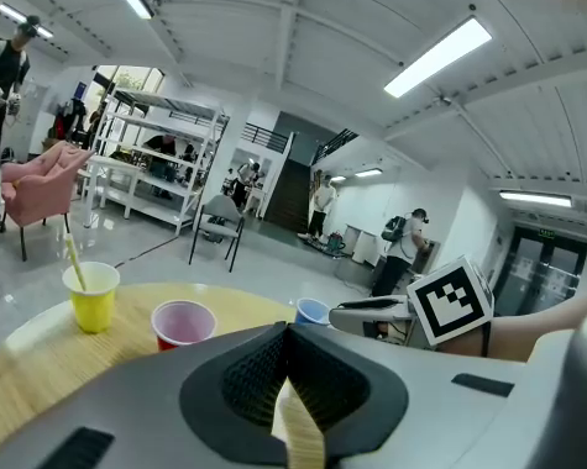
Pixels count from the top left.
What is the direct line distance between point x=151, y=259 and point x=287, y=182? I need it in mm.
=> 4474 mm or so.
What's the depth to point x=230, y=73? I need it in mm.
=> About 2561 mm from the camera.
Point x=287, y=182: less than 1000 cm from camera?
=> Yes
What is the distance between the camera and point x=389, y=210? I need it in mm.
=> Roughly 4379 mm.
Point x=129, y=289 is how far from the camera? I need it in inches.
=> Approximately 10.9 in.
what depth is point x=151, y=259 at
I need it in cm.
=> Roughly 160.4 cm from the viewpoint.
